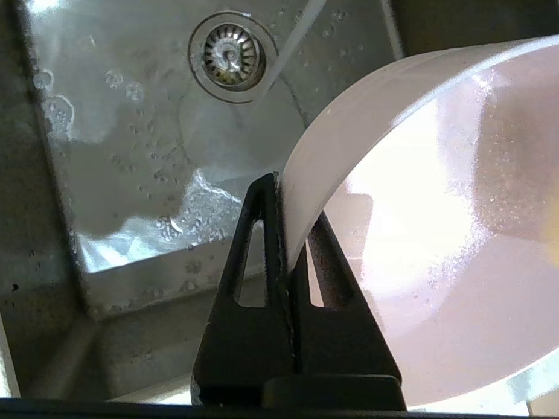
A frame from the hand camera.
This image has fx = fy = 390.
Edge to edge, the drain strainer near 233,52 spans 10.2 cm.
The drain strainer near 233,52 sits 50.2 cm from the camera.
